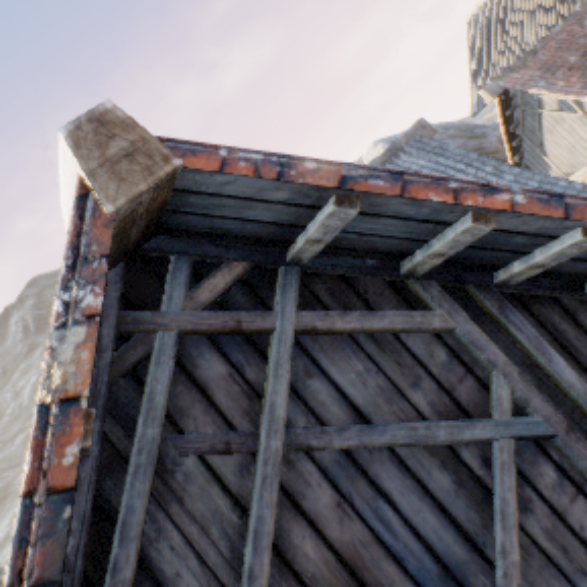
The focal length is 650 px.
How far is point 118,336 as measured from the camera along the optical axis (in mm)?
2497

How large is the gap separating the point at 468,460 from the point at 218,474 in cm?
101

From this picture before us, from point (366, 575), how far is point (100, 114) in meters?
1.87

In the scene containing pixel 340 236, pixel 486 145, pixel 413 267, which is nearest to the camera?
pixel 340 236

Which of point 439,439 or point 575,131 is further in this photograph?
point 575,131

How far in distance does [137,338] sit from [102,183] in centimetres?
77

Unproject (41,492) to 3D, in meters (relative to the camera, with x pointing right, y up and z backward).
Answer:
(-0.63, -0.48, -1.69)

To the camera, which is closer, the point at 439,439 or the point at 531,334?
the point at 439,439

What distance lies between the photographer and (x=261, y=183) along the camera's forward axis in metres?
2.14

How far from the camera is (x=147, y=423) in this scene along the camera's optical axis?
7.94 feet

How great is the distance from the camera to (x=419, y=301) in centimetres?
291

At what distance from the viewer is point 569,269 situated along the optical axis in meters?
2.95

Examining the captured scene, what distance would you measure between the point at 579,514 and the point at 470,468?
0.49 m

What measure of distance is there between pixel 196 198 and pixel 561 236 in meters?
1.42

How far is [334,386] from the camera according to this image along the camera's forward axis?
2.70 meters

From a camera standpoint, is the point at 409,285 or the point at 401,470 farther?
the point at 409,285

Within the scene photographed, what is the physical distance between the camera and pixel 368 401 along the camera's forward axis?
2.73 m

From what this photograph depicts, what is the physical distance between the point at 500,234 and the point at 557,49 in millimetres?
14097

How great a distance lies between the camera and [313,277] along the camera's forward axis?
2.80 meters

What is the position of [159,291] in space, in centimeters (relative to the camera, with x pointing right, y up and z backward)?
(-54, 3, -259)

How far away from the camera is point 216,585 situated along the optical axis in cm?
239

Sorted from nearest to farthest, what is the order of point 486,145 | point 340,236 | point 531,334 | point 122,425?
point 122,425
point 340,236
point 531,334
point 486,145

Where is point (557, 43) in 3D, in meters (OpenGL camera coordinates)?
(6.07, 5.83, -14.63)
